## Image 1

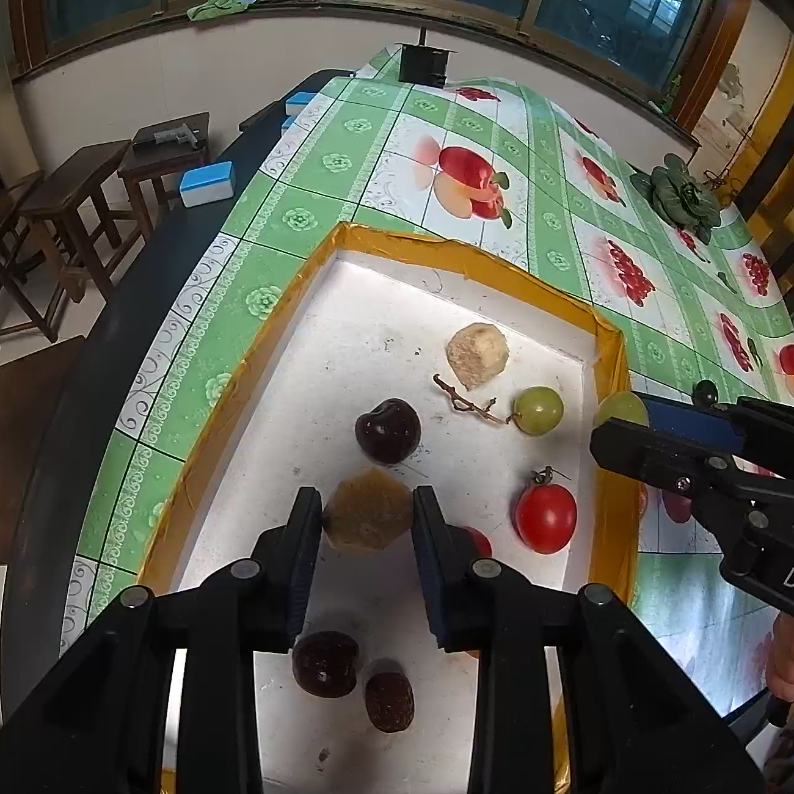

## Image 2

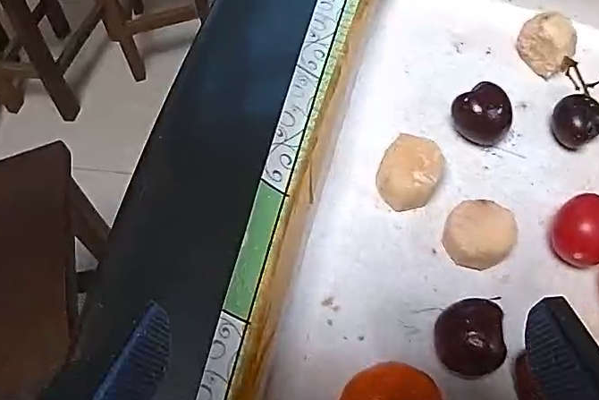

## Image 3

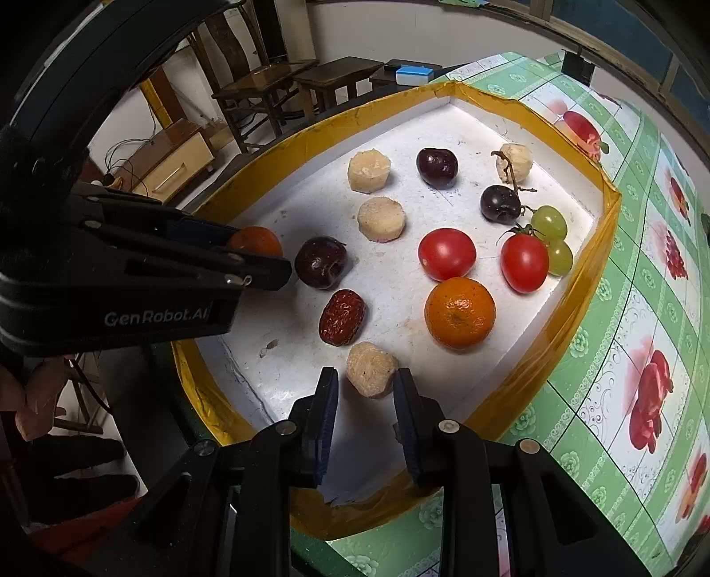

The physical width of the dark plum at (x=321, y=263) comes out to 28 millimeters.
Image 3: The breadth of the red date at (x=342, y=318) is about 21 millimeters.
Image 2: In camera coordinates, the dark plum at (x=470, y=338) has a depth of 186 millimeters.
